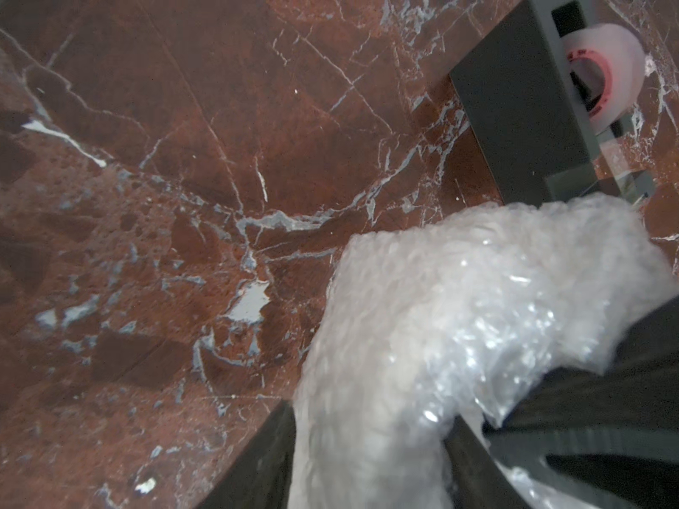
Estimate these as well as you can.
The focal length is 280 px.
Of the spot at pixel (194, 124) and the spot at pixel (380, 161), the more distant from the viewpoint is the spot at pixel (380, 161).
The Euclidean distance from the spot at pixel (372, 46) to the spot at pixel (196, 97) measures 9.7 cm.
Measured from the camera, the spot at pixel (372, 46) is 15.9 cm away.
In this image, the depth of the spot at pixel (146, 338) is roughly 12.6 cm.
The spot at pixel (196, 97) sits 13.3 cm from the camera.
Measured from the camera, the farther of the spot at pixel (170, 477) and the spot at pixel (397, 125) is the spot at pixel (397, 125).
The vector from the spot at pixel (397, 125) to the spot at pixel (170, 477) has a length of 19.2 cm.
